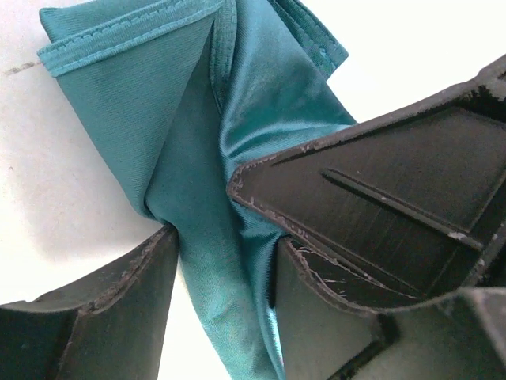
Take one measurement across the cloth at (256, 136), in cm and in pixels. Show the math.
Real size ≈ 9.5 cm
Edge pixels: (136, 209), (331, 92)
Apparent size = sqrt((331 - 136)^2 + (209 - 92)^2) = 227 px
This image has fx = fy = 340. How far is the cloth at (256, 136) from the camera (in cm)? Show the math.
Depth = focal length * real size / apparent size = 340 * 9.5 / 227 = 14.2 cm
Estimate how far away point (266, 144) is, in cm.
14.0
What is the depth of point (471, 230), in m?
0.09
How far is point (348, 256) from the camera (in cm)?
10.7
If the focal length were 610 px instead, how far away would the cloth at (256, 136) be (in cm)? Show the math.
Depth = focal length * real size / apparent size = 610 * 9.5 / 227 = 25.5 cm
